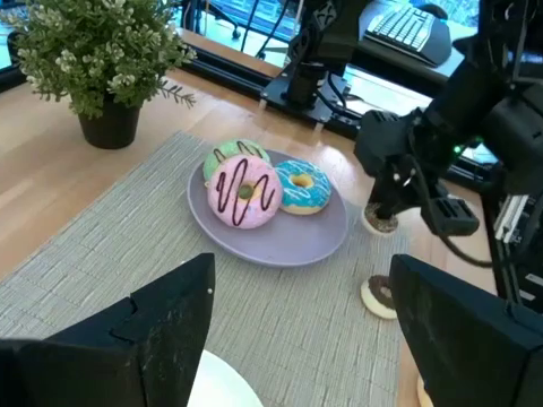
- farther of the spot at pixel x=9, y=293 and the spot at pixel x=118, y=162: the spot at pixel x=118, y=162
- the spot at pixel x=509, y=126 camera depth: 30.3 centimeters
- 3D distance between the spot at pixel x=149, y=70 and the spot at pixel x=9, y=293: 25.1 centimeters
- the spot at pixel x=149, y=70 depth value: 38.3 centimeters
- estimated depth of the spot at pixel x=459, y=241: 52.6 centimeters
